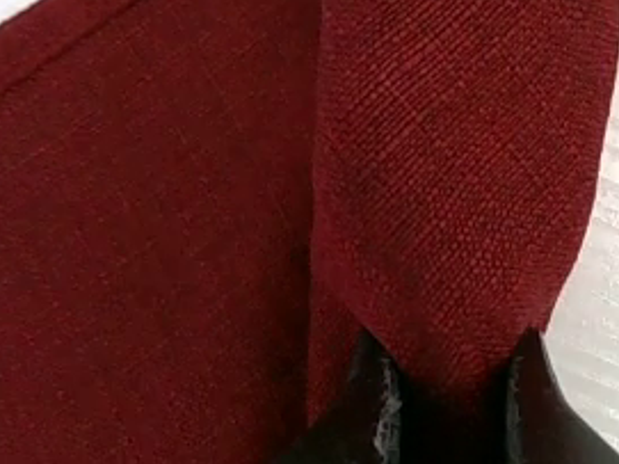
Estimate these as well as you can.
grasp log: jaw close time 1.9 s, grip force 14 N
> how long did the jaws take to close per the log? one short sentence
The jaws took 1.9 s to close.
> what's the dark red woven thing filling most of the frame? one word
cloth
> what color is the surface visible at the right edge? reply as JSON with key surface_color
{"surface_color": "white"}
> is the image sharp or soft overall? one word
soft
> Which is at less depth: the spot at 478,28 or the point at 147,85?
The spot at 478,28
